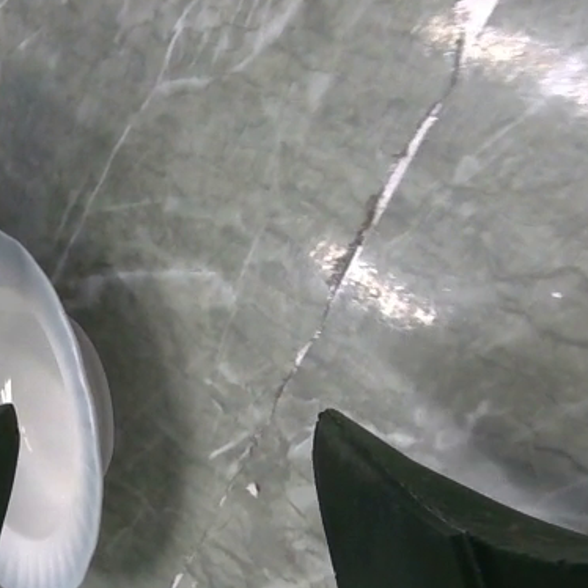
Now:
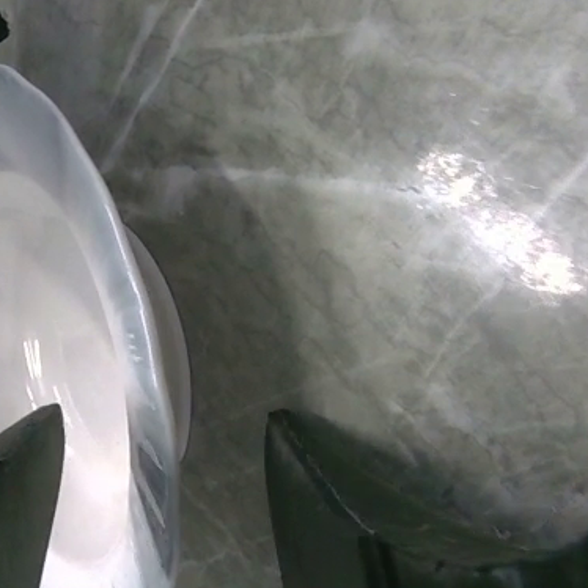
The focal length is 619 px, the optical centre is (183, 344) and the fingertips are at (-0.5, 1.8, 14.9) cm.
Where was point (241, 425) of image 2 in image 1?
[140, 420]
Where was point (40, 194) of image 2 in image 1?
[13, 297]
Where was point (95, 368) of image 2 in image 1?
[50, 407]
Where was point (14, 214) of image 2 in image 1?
out of view
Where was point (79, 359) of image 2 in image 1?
[39, 404]
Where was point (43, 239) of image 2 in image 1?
[15, 327]
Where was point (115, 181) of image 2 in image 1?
[59, 288]
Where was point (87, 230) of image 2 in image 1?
[44, 308]
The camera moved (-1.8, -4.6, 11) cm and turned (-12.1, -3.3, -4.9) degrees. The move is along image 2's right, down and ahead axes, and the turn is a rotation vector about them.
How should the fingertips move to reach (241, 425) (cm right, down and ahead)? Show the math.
Match in image 1: (140, 420)
Lens distortion: small
Without the rotation = (140, 420) rotated by (12.1, 3.3, 4.9) degrees = (175, 286)
Disparity in y = 286 - 425 = -139 px
Pixels from centre = 286 - 344 = -58 px
Depth = (focal length × move down - pixels from centre × move ahead) / disparity = (619 × (-4.6) - (-58) × 11) / (-139) = (-2847.4 - (-638)) / (-139) = -2209.4 / (-139) = 15.9 cm
Right of the camera = (x - centre x) × depth / focal length = (241 - 183) × 15.9 / 619 = 1.5 cm
Down from the camera = (y - centre y) × depth / focal length = (425 - 344) × 15.9 / 619 = 2.1 cm
From the fingertips = (right, down, depth) - fingertips = (1.5, 2.1, 15.9) - (-0.5, 1.8, 14.9) = (2.0, 0.3, 1.0) cm
Between the fingers? maybe
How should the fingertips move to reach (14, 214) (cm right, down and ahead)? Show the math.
Match in image 1: out of view, so can't triangulate
Depth ≈ 20.3 cm
Right of the camera = (x - centre x) × depth / focal length = (14 - 183) × 20.3 / 619 = -5.5 cm
Down from the camera = (y - centre y) × depth / focal length = (214 - 344) × 20.3 / 619 = -4.3 cm
From the fingertips = (right, down, depth) - fingertips = (-5.5, -4.3, 20.3) - (-0.5, 1.8, 14.9) = (-5.0, -6.1, 5.4) cm
Between the fingers? no
